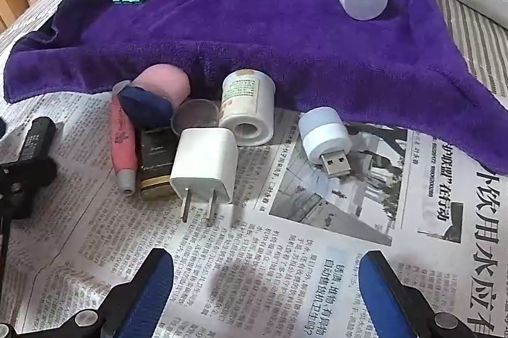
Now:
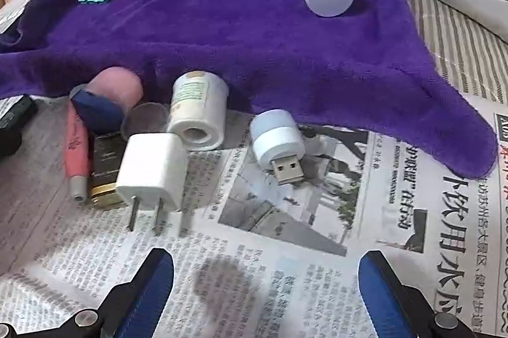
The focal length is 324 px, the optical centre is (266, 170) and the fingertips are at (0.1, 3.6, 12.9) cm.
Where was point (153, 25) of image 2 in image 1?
[189, 26]
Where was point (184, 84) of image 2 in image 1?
[234, 81]
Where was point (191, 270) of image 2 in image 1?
[244, 260]
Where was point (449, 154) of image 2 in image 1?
[481, 151]
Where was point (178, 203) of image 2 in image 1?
[231, 195]
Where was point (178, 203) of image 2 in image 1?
[231, 196]
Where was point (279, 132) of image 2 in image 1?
[328, 128]
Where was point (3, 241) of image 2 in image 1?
[45, 235]
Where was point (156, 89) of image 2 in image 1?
[203, 86]
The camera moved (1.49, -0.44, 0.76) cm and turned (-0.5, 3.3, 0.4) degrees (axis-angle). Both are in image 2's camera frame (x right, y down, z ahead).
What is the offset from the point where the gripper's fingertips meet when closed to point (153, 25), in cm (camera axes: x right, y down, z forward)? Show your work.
In image 1: (189, 26)
Lens distortion: too large to triangulate
Depth by eye ~ 22.2 cm
Right of the camera ~ -8.8 cm
Down from the camera ~ -11.2 cm
Offset = (right, down, depth) - fingertips = (-8.8, -11.2, 22.2) - (0.1, 3.6, 12.9) = (-8.9, -14.8, 9.3) cm
Is that point where the fingertips would close? no
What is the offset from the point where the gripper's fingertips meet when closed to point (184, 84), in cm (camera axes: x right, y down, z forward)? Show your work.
In image 1: (234, 81)
Lens distortion: too large to triangulate
Depth by eye ~ 15.5 cm
Right of the camera ~ -4.2 cm
Down from the camera ~ -4.4 cm
Offset = (right, down, depth) - fingertips = (-4.2, -4.4, 15.5) - (0.1, 3.6, 12.9) = (-4.3, -8.0, 2.6) cm
Is that point where the fingertips would close? no
